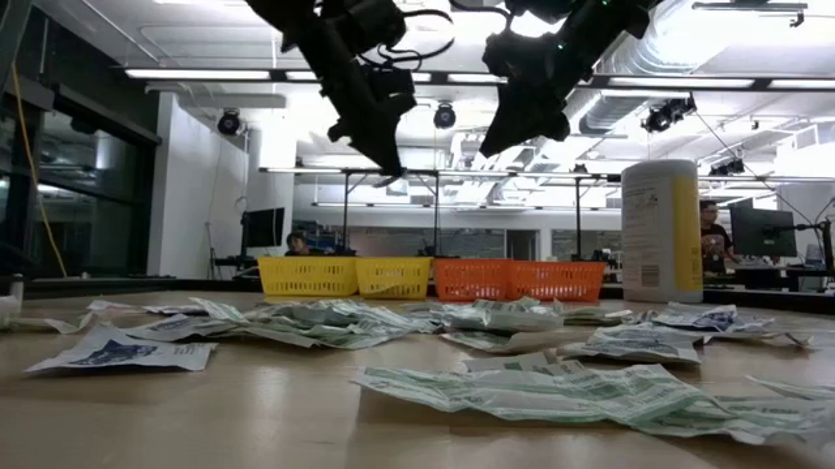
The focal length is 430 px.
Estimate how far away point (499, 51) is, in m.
0.40
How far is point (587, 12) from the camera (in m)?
0.44
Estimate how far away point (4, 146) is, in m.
0.41
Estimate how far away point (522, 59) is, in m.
0.39
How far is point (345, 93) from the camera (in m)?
0.52
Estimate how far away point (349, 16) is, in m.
0.52
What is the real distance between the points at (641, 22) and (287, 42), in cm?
38.1
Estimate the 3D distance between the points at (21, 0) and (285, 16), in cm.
24.7
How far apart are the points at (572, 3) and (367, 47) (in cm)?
24.6
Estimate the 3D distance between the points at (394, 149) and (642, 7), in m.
0.32
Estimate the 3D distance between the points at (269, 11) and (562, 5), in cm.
33.8
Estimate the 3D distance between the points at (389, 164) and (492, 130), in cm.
15.4
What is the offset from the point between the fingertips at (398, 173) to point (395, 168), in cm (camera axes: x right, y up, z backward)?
-0.3, 0.6, 1.0
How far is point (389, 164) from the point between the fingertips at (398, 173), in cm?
2.4
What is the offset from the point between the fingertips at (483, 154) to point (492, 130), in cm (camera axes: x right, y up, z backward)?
0.8, 2.4, 1.4
